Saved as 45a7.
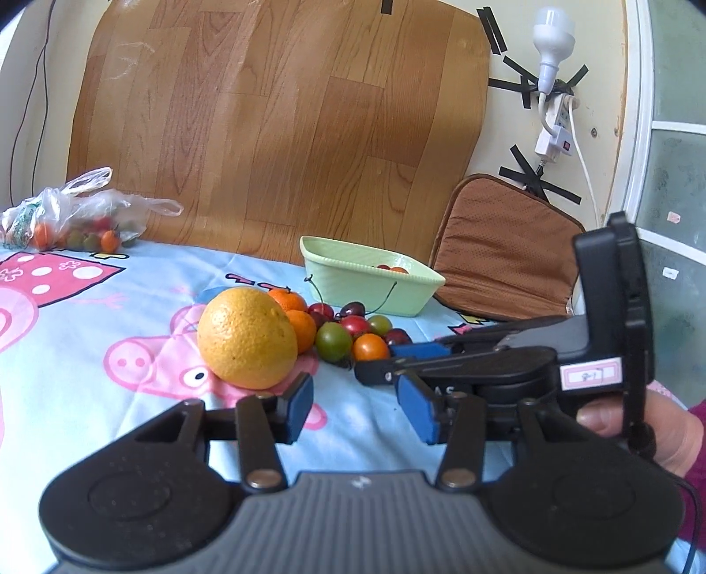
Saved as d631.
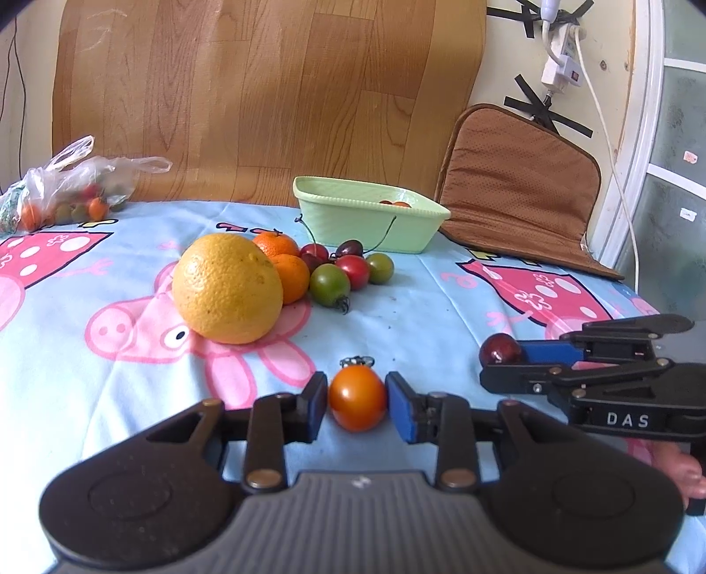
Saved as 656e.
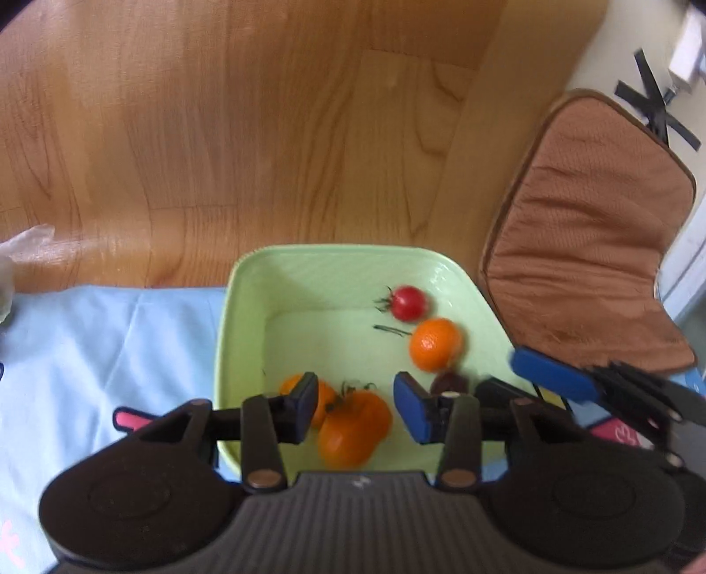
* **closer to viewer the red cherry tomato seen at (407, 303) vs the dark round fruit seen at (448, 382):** the dark round fruit
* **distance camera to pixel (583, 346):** 266 millimetres
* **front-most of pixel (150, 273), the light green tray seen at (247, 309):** the light green tray seen at (247, 309)
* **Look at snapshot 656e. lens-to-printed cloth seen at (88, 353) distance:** 189 millimetres
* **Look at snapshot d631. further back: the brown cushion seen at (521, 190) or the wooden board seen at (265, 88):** the brown cushion
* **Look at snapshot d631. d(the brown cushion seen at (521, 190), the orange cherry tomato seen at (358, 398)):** 557 millimetres
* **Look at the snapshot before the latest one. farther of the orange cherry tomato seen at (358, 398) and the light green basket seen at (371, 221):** the light green basket
